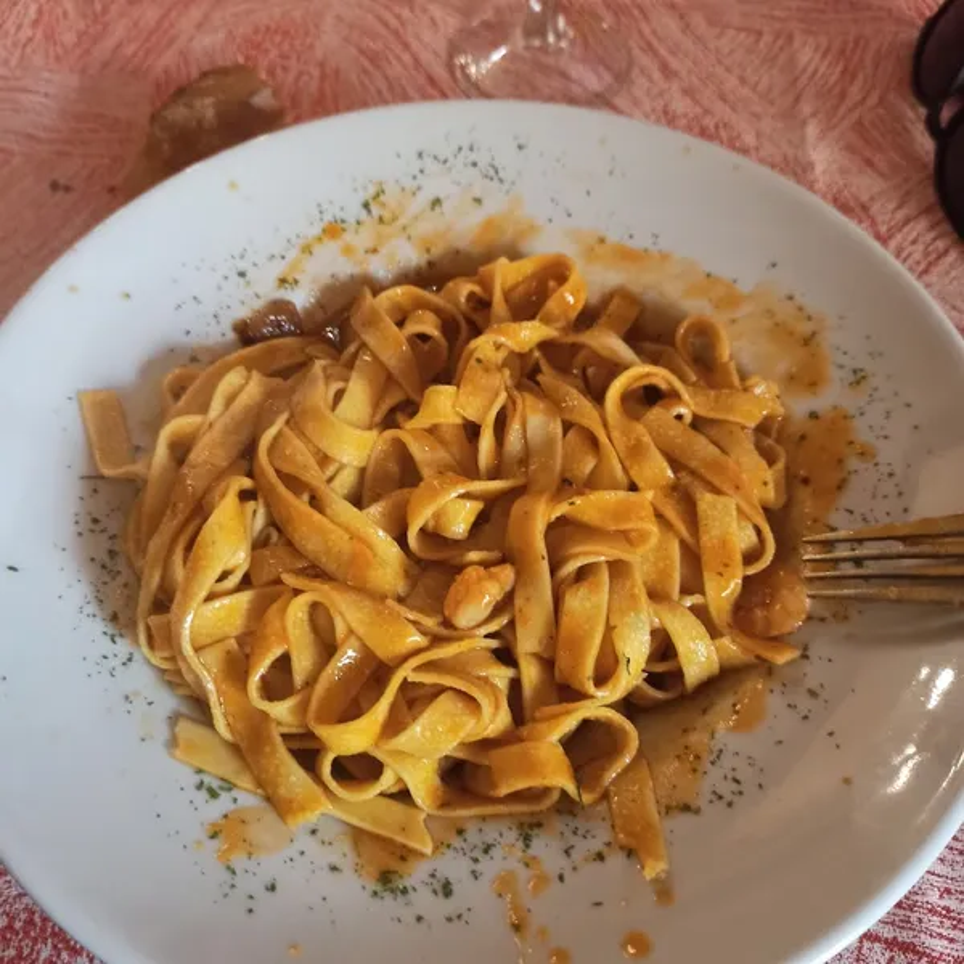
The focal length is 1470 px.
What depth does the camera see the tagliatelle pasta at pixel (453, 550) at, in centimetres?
42 centimetres

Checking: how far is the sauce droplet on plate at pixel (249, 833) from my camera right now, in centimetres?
37 centimetres

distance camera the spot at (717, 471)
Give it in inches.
16 inches

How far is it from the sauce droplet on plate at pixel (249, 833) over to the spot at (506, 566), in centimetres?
10 centimetres

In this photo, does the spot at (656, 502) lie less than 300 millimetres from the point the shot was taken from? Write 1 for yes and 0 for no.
0

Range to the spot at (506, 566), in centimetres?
41 centimetres

